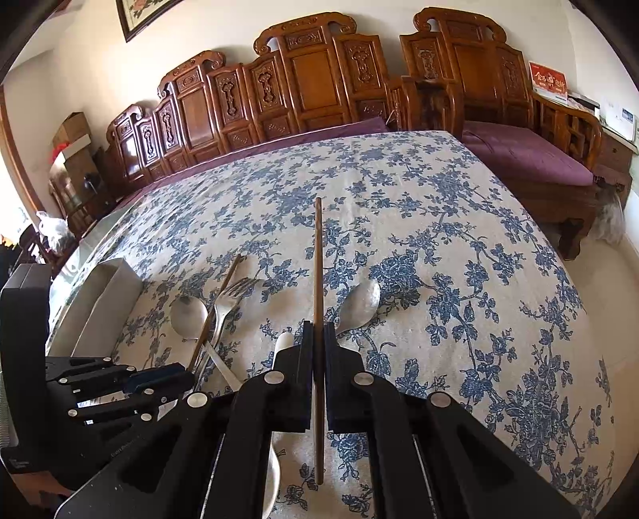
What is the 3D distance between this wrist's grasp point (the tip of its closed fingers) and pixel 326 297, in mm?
90

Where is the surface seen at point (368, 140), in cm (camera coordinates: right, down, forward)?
(11.2, -28.8, 48.7)

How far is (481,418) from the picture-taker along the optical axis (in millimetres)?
114

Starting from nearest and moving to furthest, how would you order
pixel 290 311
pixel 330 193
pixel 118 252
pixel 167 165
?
1. pixel 290 311
2. pixel 330 193
3. pixel 118 252
4. pixel 167 165

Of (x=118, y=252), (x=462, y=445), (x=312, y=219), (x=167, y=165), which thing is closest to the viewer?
(x=462, y=445)

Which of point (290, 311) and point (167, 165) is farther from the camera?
point (167, 165)

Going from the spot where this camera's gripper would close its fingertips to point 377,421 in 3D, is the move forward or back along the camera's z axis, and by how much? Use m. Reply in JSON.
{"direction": "back", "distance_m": 0.072}

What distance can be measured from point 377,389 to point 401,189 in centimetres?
30.3

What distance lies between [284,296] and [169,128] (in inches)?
62.53

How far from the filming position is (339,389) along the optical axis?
0.074 meters

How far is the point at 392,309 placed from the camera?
19.3 centimetres

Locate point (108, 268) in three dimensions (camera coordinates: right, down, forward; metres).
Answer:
(-0.348, -0.003, 0.298)

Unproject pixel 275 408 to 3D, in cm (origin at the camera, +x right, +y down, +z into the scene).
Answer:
(-1.3, 4.3, 6.7)

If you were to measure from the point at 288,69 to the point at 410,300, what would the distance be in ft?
4.120

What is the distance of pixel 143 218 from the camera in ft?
1.727

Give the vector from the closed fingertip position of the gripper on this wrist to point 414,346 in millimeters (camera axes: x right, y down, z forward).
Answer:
(70, 20, 37)

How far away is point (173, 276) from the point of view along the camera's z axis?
30.0 cm

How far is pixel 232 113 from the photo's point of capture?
1.075m

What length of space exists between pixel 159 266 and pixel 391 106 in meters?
1.090

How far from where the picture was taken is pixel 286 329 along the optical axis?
8.04 inches

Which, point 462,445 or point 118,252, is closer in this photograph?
point 462,445

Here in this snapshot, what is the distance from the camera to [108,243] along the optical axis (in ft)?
1.654

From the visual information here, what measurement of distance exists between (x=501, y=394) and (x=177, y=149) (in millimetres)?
1721

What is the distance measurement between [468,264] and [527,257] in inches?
3.02

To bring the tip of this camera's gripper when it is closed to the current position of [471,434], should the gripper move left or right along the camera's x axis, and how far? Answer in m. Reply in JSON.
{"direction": "right", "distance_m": 0.042}

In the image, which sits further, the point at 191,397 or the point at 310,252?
the point at 310,252

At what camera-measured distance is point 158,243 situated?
375 millimetres
